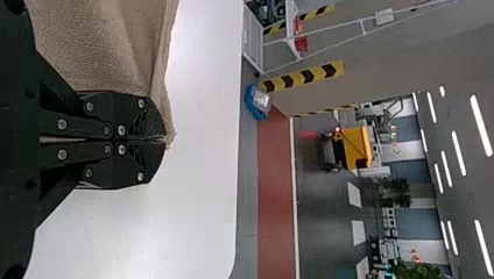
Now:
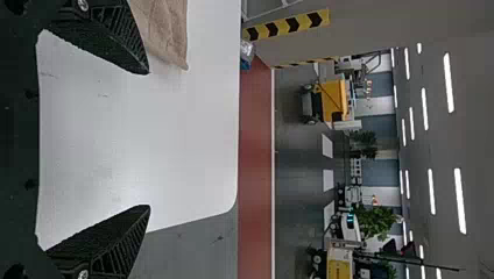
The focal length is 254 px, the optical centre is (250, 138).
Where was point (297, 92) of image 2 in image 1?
[318, 140]
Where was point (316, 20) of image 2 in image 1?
[330, 71]
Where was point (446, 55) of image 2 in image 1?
[473, 96]
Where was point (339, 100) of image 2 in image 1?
[362, 147]
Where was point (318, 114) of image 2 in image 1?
[342, 161]
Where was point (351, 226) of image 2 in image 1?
out of view
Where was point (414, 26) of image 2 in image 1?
[431, 71]
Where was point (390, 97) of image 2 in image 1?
[418, 141]
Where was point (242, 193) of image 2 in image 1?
[262, 249]
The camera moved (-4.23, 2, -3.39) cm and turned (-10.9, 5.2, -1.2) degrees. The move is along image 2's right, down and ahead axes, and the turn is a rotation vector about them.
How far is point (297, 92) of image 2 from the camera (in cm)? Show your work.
In image 1: (318, 140)
Lens distortion: small
With the camera's turn undone = (318, 140) rotated by (10.9, -5.2, 1.2) degrees = (295, 93)
Shift in x = 295 - 297 = -2 px, too small to triangulate
Depth by eye ≈ 446.8 cm
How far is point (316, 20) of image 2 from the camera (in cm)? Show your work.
In image 1: (330, 71)
Lens distortion: small
With the camera's turn undone = (330, 71) rotated by (10.9, -5.2, 1.2) degrees = (312, 20)
Shift in x = 312 - 316 = -4 px, too small to triangulate
Depth by eye ≈ 208.5 cm
